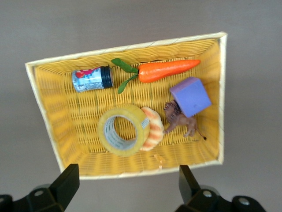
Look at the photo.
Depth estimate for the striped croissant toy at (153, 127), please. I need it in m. I'd estimate 0.40 m.
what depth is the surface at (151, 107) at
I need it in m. Around 0.42 m.
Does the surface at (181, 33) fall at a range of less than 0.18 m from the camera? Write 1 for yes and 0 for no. 0
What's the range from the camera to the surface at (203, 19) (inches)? 14 in from the camera.
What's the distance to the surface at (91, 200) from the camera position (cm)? Maybe 50 cm.
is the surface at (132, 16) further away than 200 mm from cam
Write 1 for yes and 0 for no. 1
